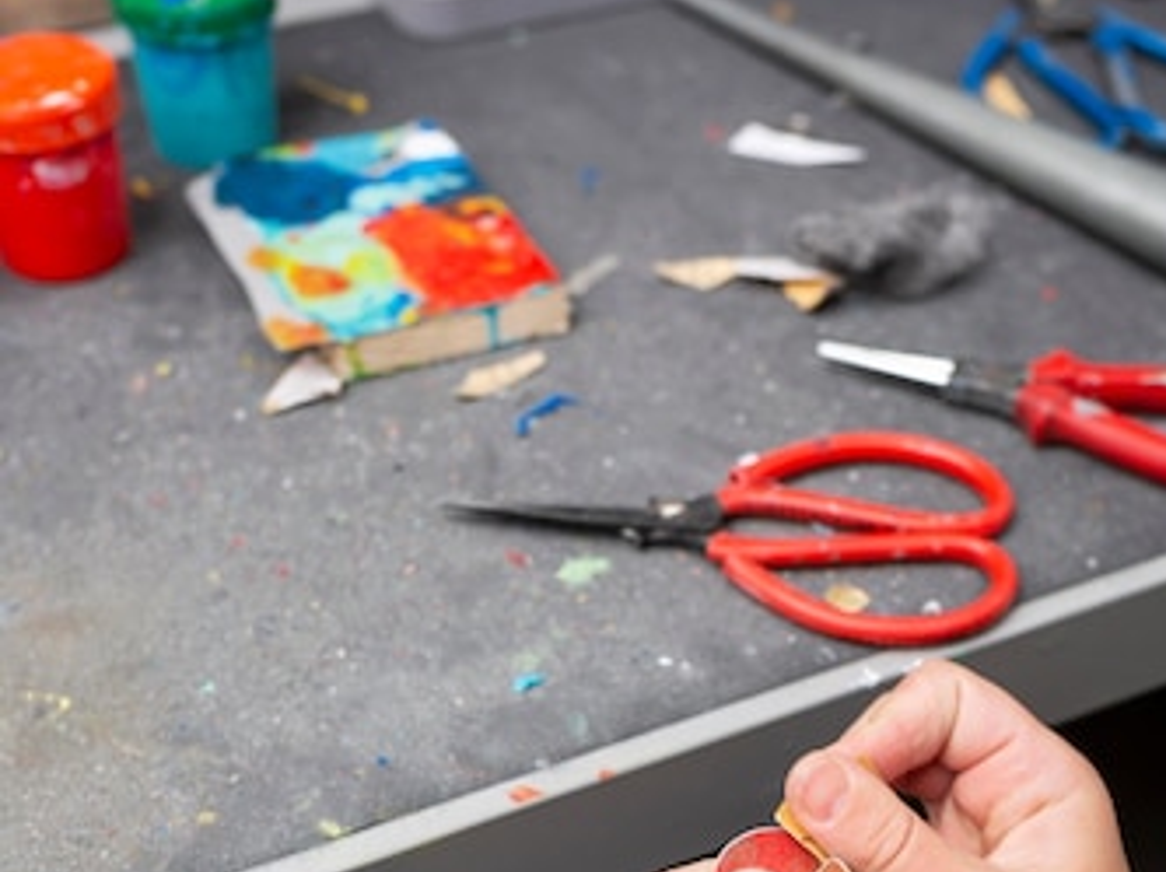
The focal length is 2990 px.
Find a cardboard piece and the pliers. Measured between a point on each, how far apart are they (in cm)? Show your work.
Cardboard piece: pixel (379, 250), depth ≈ 103.3 cm
Pliers: pixel (1111, 407), depth ≈ 102.0 cm
Difference across the image ≈ 25.7 cm
Depth difference = 103.3 - 102.0 = 1.3 cm
Total distance = sqrt(difference across the image^2 + depth difference^2) = sqrt(25.7^2 + 1.3^2) = 25.7 cm
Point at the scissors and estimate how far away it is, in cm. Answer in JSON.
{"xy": [807, 544], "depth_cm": 95.6}
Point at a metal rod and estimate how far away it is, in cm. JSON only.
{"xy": [1094, 183], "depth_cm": 108.9}
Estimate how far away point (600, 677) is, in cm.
92.4
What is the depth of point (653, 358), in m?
1.035
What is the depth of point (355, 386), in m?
1.015
